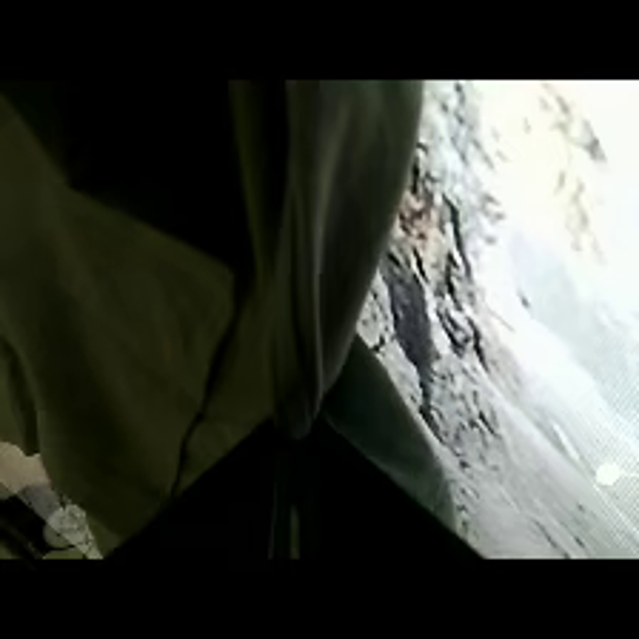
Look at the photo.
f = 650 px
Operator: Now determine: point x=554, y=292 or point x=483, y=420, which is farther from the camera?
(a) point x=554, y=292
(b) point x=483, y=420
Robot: b
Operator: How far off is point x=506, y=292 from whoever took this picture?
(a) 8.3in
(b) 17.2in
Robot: a
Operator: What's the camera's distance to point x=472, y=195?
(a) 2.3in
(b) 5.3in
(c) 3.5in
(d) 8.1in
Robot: d
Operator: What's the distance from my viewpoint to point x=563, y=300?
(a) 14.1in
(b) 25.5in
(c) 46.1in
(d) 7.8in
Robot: d
